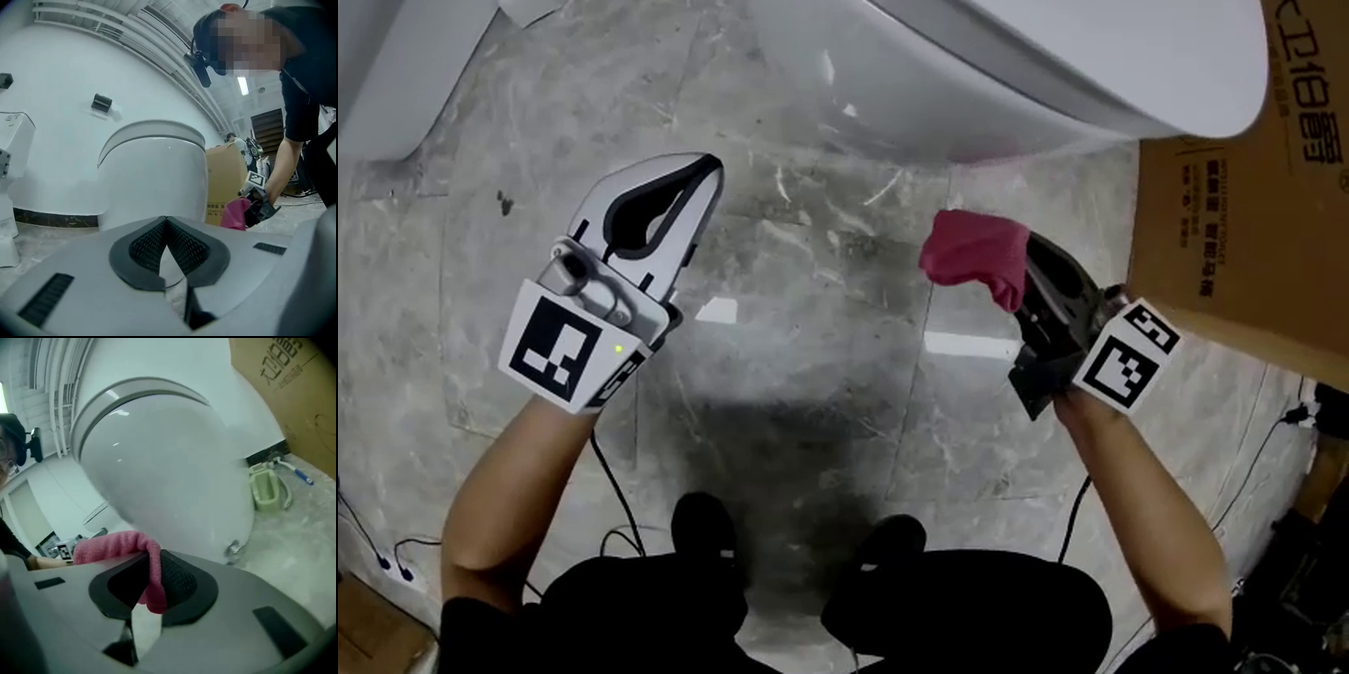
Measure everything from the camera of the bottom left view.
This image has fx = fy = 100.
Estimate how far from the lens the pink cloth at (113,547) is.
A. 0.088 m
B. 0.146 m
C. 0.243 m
A.
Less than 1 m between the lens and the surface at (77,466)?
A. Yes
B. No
B.
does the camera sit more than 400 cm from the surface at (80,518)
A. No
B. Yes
A.
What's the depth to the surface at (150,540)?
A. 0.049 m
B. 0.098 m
B.
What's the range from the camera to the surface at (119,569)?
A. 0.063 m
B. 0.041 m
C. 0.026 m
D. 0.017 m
A.
